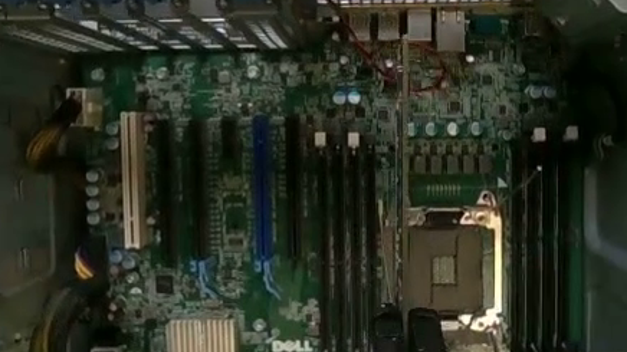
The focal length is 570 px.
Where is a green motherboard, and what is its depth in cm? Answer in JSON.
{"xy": [324, 181], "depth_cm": 36.6}
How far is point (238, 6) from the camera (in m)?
0.25
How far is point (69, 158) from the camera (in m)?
0.35
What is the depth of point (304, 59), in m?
0.36
